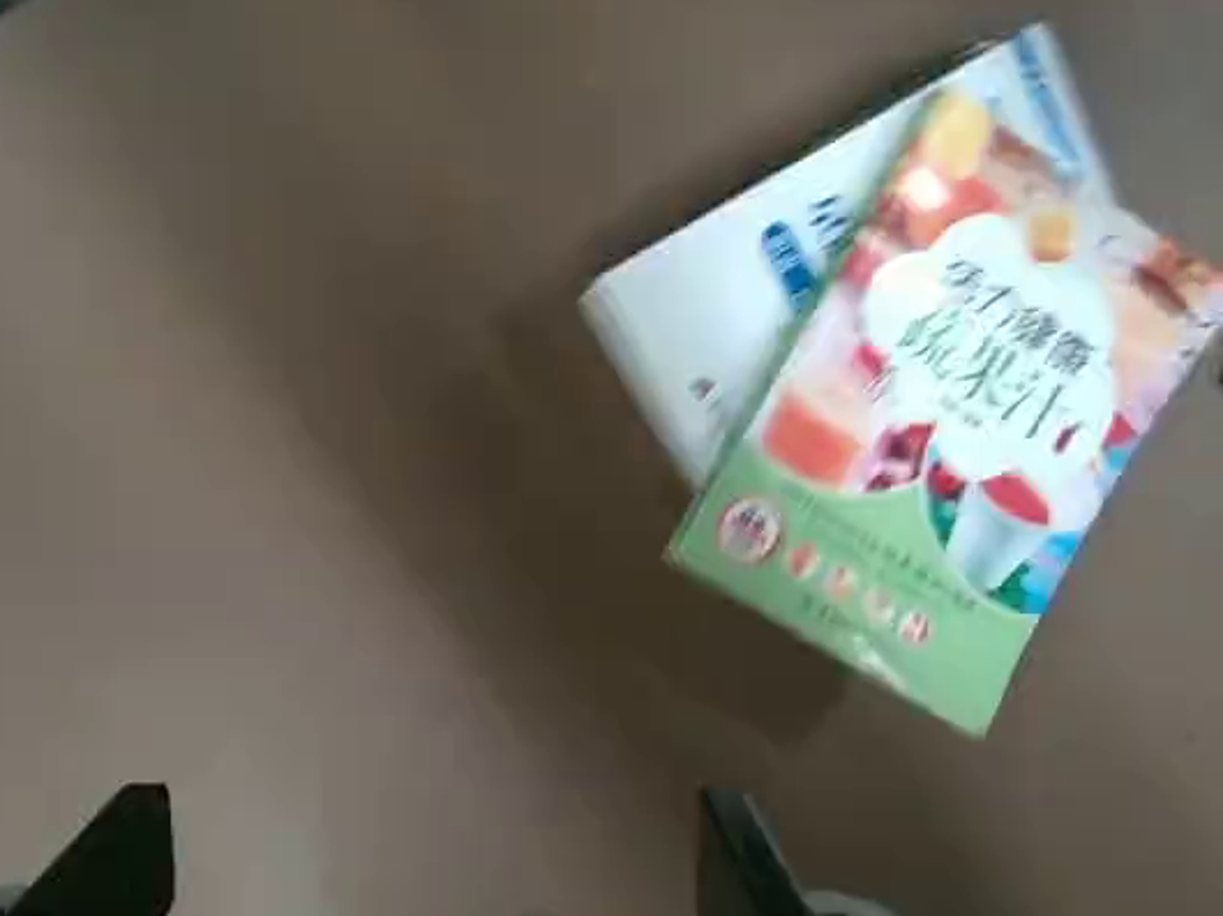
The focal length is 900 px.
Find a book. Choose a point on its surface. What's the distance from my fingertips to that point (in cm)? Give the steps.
Where the fingertips would meet: at (441, 797), depth ≈ 15.6 cm
Book: at (1004, 331), depth ≈ 41.7 cm
Ahead = object depth − fingertip depth = 41.7 − 15.6 = 26.1 cm
Right of the fingertips ≈ 25.0 cm
Down from the fingertips ≈ -13.3 cm
Straight-line distance = √(ahead² + right² + down²) = √(26.1² + 25.0² + (-13.3)²) = 38.5 cm
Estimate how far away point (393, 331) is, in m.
0.420
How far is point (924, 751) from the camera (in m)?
0.480
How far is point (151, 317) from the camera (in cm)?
40.3
